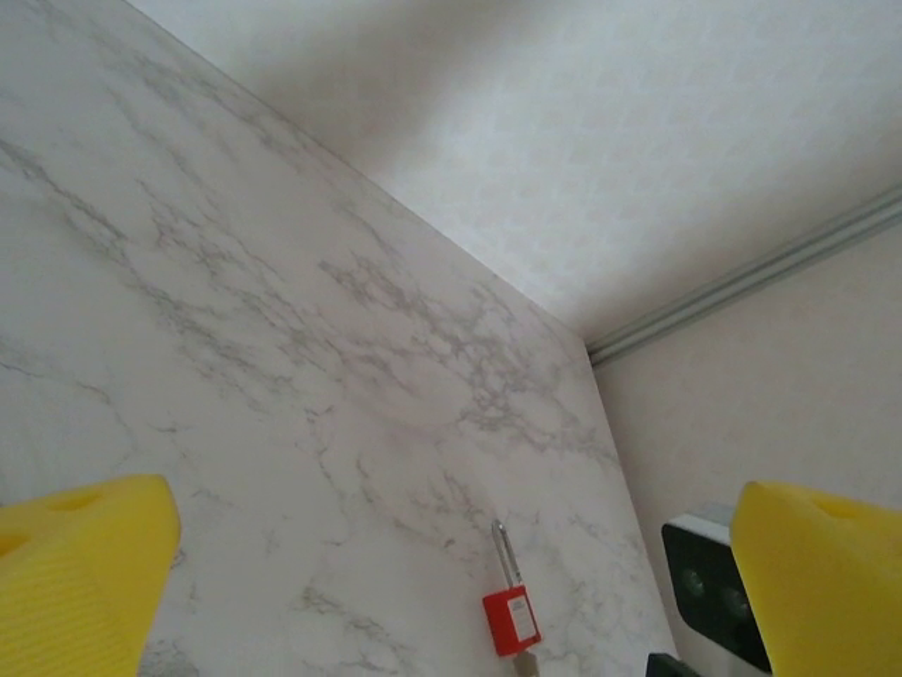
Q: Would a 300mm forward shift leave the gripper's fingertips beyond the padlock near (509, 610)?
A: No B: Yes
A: B: Yes
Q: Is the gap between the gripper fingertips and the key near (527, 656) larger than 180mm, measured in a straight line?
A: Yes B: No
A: A: Yes
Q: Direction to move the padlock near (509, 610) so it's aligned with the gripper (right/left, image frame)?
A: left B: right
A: A: left
